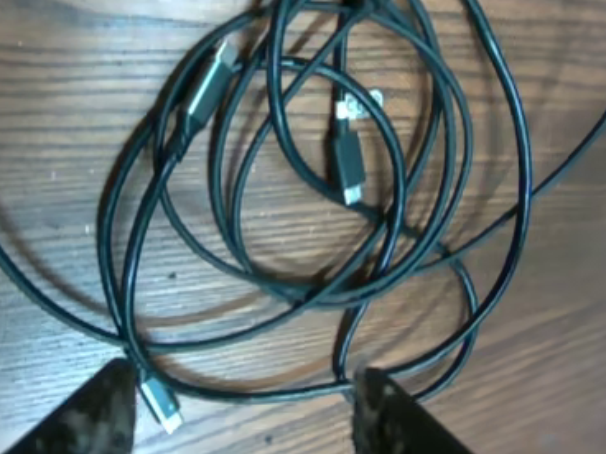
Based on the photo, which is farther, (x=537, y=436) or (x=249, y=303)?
(x=537, y=436)

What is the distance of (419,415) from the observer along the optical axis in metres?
0.07

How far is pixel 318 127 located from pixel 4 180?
11.4cm

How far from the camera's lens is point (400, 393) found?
8.1cm

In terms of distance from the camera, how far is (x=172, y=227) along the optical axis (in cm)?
19.8

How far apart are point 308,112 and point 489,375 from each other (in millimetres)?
190

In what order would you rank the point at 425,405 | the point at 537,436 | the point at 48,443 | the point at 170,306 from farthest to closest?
1. the point at 537,436
2. the point at 425,405
3. the point at 170,306
4. the point at 48,443

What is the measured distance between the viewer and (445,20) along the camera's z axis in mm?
214

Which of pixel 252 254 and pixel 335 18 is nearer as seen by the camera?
pixel 335 18

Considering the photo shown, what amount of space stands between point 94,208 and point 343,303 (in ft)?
0.37

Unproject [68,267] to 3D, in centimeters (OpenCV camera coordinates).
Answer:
(-8.5, 1.5, 18.7)

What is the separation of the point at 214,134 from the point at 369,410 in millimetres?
130

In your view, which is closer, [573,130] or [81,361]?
[81,361]

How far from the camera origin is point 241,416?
246 millimetres

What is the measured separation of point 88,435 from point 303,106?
0.511ft

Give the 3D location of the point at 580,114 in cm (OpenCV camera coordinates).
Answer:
(13.0, -5.4, 26.2)

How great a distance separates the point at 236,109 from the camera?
0.19 m

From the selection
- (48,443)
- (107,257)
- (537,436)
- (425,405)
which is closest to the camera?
(48,443)

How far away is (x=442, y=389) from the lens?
28.6 centimetres

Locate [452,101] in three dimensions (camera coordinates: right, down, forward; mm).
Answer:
(62, -53, 229)

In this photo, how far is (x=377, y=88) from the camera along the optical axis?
0.698 ft

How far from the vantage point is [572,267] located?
30.1 centimetres

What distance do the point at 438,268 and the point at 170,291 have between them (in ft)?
0.42
